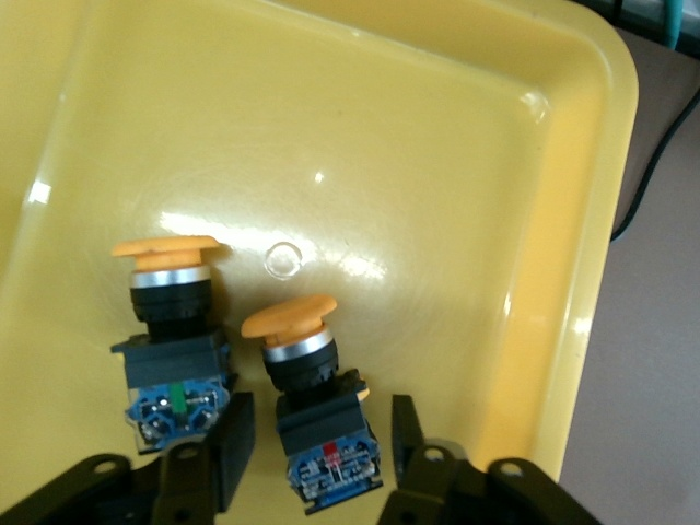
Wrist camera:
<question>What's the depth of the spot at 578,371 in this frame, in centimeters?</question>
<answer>Approximately 17.8 cm</answer>
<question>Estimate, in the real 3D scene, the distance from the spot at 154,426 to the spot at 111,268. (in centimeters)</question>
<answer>Approximately 6.9 cm</answer>
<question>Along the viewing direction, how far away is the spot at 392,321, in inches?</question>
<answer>Approximately 7.7 in</answer>
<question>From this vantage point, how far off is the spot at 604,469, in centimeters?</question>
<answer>Approximately 20.8 cm</answer>
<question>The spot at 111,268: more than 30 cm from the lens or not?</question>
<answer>No</answer>
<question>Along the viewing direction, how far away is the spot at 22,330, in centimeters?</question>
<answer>Approximately 17.1 cm</answer>
